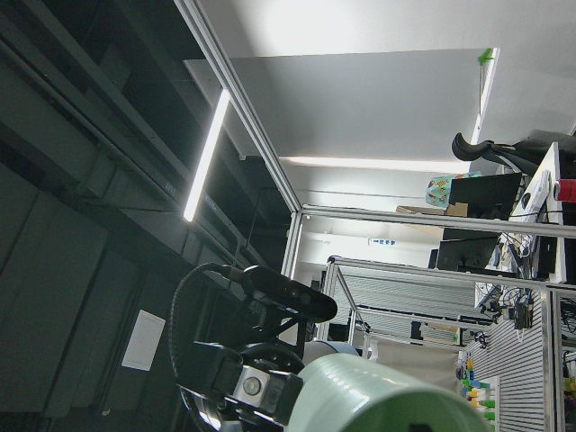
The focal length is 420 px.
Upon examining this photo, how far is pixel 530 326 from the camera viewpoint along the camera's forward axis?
5.953 ft

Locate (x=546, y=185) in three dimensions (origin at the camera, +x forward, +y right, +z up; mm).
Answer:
(2003, 1250, 139)

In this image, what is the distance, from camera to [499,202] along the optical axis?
80.79 inches

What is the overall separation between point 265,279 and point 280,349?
0.061m

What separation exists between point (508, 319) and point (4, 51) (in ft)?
9.741

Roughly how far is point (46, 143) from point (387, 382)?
2.725 m

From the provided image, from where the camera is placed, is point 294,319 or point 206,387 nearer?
point 206,387

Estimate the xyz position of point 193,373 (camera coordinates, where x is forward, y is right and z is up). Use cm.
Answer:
(28.5, -6.5, -10.9)

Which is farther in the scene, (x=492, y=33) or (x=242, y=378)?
(x=492, y=33)

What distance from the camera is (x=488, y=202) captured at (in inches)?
81.69

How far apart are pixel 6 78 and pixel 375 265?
2.166m

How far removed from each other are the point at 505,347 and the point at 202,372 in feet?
7.866

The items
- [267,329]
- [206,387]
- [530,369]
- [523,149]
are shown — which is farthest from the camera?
[523,149]

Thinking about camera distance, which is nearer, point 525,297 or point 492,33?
point 525,297

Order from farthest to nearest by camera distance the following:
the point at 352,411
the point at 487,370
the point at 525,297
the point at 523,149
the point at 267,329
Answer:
the point at 487,370, the point at 523,149, the point at 525,297, the point at 267,329, the point at 352,411

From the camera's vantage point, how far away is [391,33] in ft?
9.863

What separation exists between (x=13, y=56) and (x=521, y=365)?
9.632 feet

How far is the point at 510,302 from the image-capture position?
85.75 inches

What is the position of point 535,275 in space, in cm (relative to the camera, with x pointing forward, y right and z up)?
(186.5, 111.1, -27.6)

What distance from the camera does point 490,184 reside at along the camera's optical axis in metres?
2.017

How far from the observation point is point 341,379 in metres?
0.222

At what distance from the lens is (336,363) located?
24.7cm

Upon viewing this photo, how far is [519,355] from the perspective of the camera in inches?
76.14
